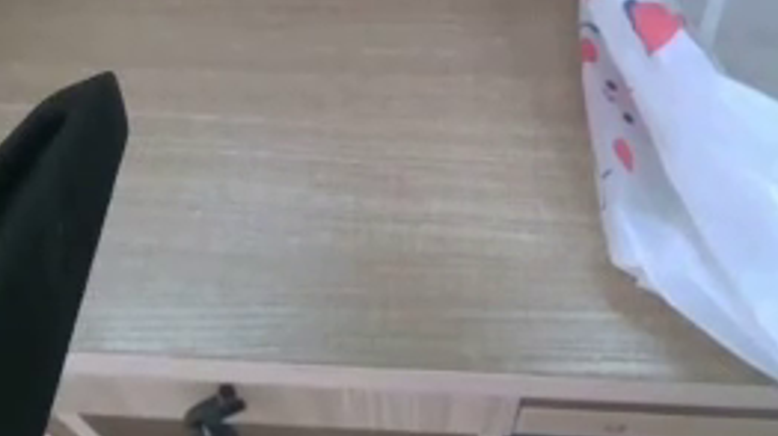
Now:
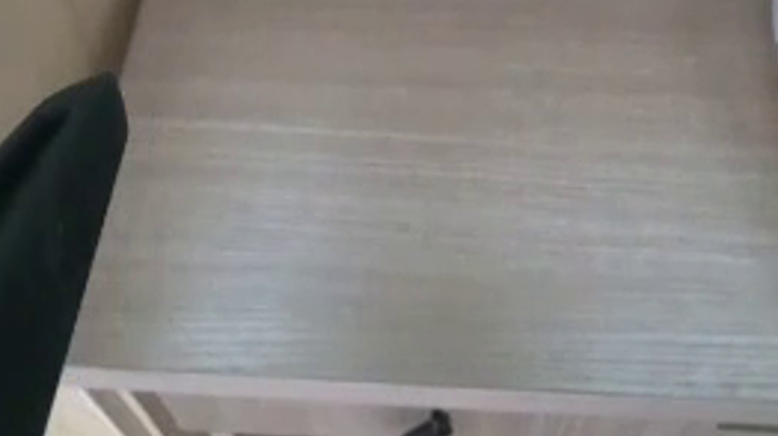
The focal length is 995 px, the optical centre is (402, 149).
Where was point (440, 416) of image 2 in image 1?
[227, 390]
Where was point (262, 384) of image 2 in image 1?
hidden
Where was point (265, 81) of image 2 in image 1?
[77, 65]
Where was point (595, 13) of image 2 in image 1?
out of view
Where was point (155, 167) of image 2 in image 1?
out of view
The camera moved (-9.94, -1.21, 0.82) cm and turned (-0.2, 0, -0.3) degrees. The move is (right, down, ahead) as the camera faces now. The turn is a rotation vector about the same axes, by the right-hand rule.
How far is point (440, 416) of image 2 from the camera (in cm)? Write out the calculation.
In image 1: (227, 390)
Lens distortion: small
Corrected for the turn = (227, 390) rotated by (0.2, 0, 0.3) degrees = (226, 385)
Shift in x = 226 - 440 = -214 px
Pixels from centre = 226 - 402 = -176 px
Depth = (focal length * move right - pixels from centre * move ahead) / shift = (995 * (-9.94) - (-176) * 0.82) / (-214) = (-9890.3 - (-144.32)) / (-214) = -9745.98 / (-214) = 45.5 cm
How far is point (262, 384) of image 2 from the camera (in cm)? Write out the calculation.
In image 1: hidden, so can't triangulate
Depth: about 42.8 cm
